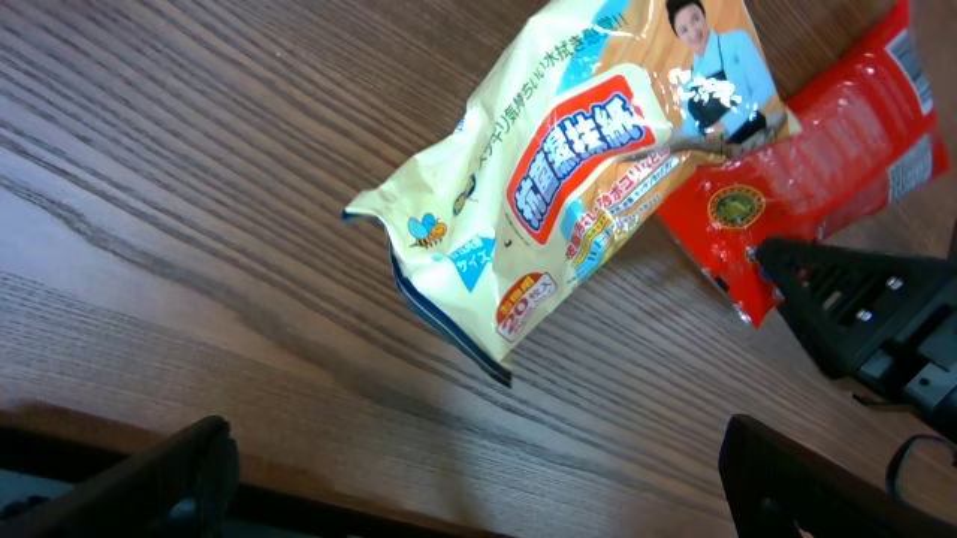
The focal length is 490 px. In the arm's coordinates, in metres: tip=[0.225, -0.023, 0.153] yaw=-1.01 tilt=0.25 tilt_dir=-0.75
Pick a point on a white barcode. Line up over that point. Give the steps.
White barcode: pixel (902, 51)
Where the gripper would land: (408, 239)
Gap right in the picture: about 0.259 m
Gap up in the picture: about 0.080 m
Picture right, in the arm's axes = (cos(yaw), sin(yaw)) = (cos(-1.01), sin(-1.01)) = (0.532, -0.847)
Picture up, in the arm's axes = (-sin(yaw), cos(yaw)) = (0.847, 0.532)
Move = gap right * picture right + gap up * picture up = 0.259 * (0.532, -0.847) + 0.080 * (0.847, 0.532) = (0.206, -0.177) m
Target = tip + move = (0.225, -0.023) + (0.206, -0.177) = (0.431, -0.200) m
Distance to move = sqrt(0.206^2 + (-0.177)^2) = 0.272 m
Lined up before moving (within 0.02 m)? 0.272 >= 0.02, so no
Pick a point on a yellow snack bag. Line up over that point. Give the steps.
Yellow snack bag: pixel (625, 94)
Where the gripper would land: (408, 239)
Gap right in the picture: about 0.097 m
Gap up in the picture: about 0.059 m
Picture right, in the arm's axes = (cos(yaw), sin(yaw)) = (cos(-1.01), sin(-1.01)) = (0.532, -0.847)
Picture up, in the arm's axes = (-sin(yaw), cos(yaw)) = (0.847, 0.532)
Move = gap right * picture right + gap up * picture up = 0.097 * (0.532, -0.847) + 0.059 * (0.847, 0.532) = (0.102, -0.051) m
Target = tip + move = (0.225, -0.023) + (0.102, -0.051) = (0.327, -0.074) m
Distance to move = sqrt(0.102^2 + (-0.051)^2) = 0.114 m
Lined up before moving (within 0.02 m)? 0.114 >= 0.02, so no
